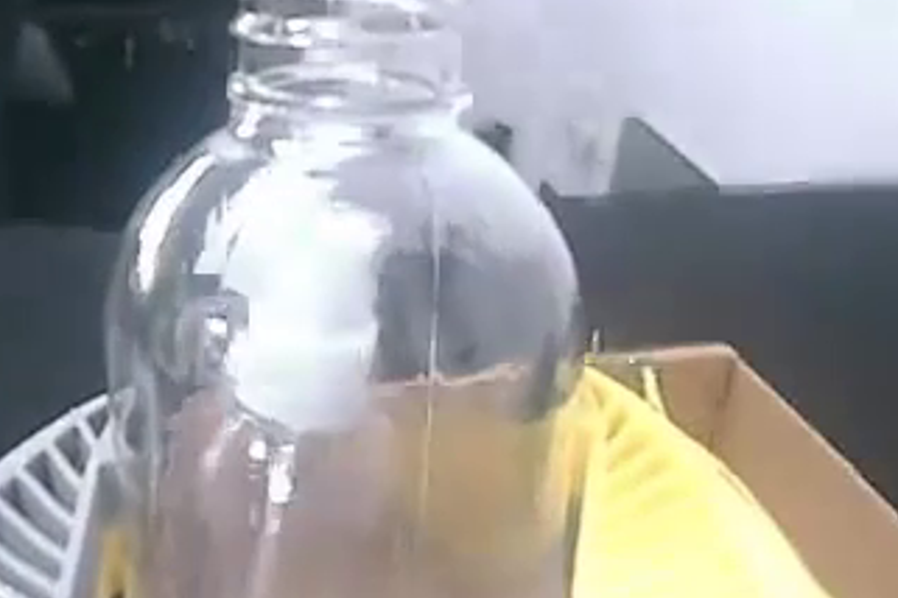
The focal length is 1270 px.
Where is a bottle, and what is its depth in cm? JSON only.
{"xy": [345, 303], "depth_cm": 10.1}
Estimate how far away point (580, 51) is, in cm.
158.3
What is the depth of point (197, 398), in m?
0.105
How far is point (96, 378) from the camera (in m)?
0.397
